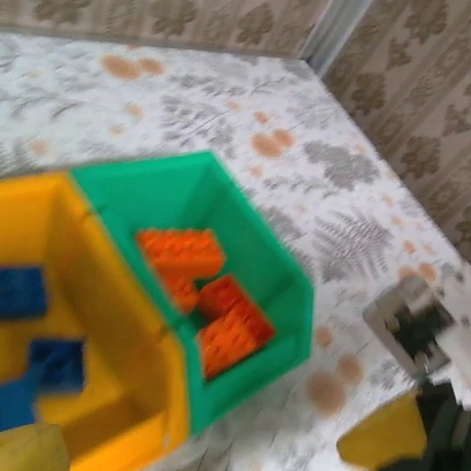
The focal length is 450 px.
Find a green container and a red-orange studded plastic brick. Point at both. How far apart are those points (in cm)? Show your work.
Green container: pixel (185, 190), depth ≈ 37.0 cm
Red-orange studded plastic brick: pixel (190, 253), depth ≈ 34.0 cm
Difference in the image plane ≈ 5.5 cm
Depth difference = 37.0 − 34.0 = 3.0 cm
Total distance = √(difference in the image plane² + depth difference²) = √(5.5² + 3.0²) = 6.3 cm
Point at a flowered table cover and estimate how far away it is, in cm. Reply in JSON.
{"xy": [4, 104], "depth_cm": 38.4}
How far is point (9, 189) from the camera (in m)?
0.255
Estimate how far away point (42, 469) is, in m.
0.085
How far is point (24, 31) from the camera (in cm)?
45.7
